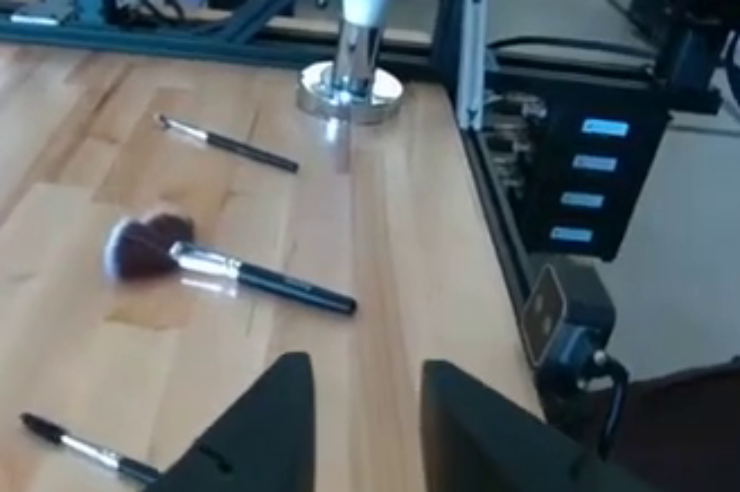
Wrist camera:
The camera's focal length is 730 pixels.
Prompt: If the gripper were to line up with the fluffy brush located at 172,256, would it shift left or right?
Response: Hmm, left.

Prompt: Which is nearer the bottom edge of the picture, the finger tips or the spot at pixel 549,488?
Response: The spot at pixel 549,488 is closer to the bottom edge than the finger tips.

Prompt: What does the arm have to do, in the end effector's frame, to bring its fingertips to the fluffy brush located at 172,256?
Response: It's 9.1 cm to the left, 8.8 cm down and 30.8 cm forward.

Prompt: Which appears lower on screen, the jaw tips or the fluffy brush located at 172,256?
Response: The jaw tips are lower in the 2D image.

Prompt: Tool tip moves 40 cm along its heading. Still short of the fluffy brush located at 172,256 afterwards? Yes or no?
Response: no

